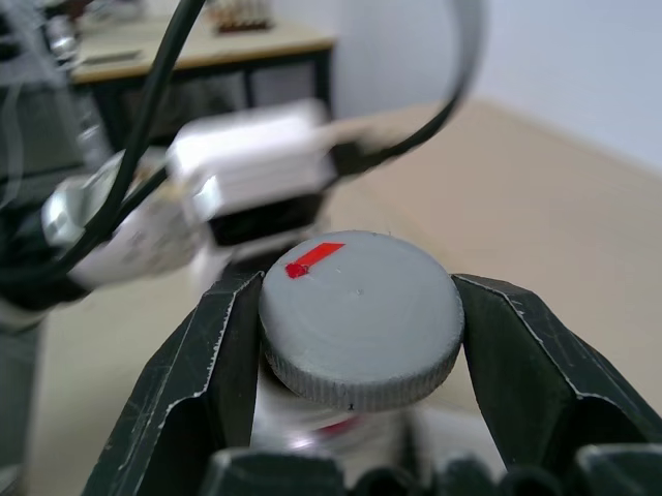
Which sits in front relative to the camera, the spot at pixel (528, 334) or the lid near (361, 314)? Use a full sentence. Between the lid near (361, 314) and the spot at pixel (528, 334), the nearer to the camera turns out to be the spot at pixel (528, 334).
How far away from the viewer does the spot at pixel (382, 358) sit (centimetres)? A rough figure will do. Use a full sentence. The spot at pixel (382, 358) has a depth from the camera of 8 centimetres.
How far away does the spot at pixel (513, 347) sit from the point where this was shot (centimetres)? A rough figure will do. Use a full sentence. From the lens, the spot at pixel (513, 347) is about 7 centimetres away.
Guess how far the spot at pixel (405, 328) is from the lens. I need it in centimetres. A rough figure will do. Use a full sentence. The depth of the spot at pixel (405, 328) is 9 centimetres.
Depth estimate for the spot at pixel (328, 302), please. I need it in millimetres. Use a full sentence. The range from the camera to the spot at pixel (328, 302) is 94 millimetres.
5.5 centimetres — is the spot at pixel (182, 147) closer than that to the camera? no
